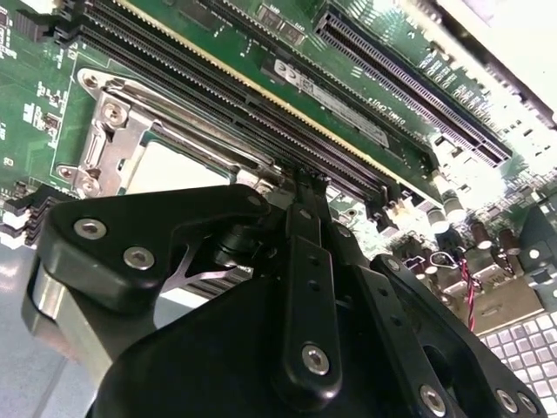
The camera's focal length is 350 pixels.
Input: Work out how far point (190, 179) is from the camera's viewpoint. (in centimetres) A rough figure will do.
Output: around 15 cm
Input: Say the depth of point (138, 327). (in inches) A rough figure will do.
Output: around 3 in
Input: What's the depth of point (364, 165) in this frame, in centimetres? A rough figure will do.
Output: around 15 cm
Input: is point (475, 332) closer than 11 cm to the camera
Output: no
